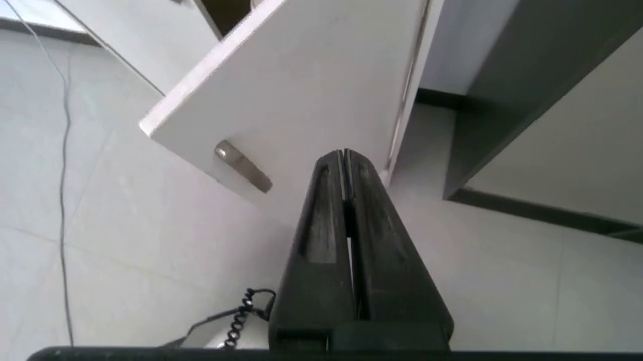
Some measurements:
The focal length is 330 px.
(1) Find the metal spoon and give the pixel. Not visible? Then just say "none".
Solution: none
(2) Point to the bar handle, then give the depth in mm. Not visible? Then just say "none".
Solution: x=241, y=166, 333 mm
